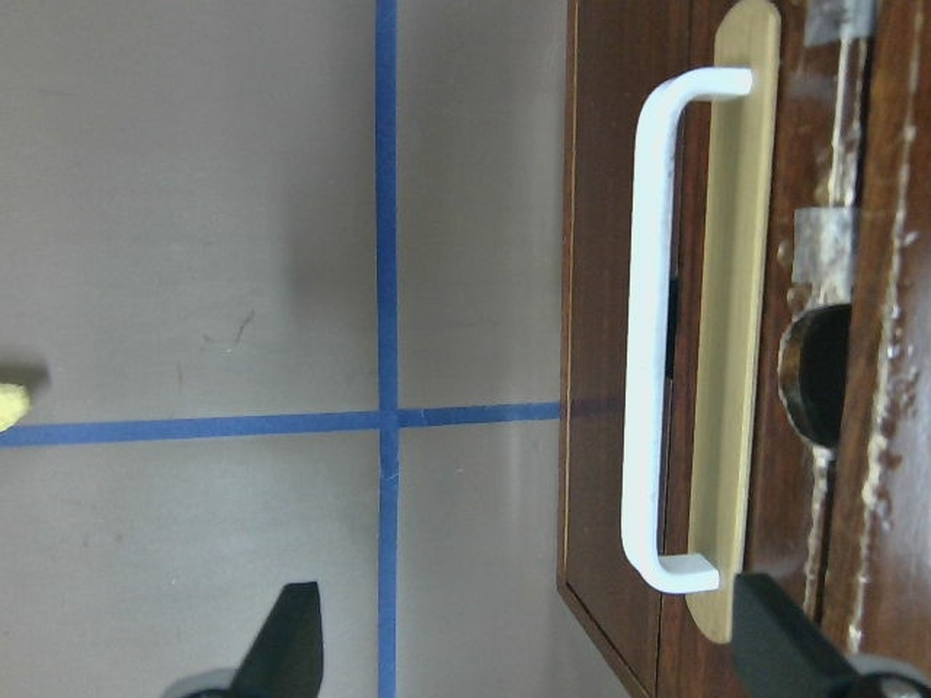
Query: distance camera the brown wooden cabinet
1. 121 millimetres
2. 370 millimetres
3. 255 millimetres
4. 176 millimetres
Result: 4
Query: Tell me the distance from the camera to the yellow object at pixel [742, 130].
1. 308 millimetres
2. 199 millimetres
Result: 2
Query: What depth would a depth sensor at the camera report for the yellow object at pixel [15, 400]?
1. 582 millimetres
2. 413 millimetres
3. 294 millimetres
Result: 3
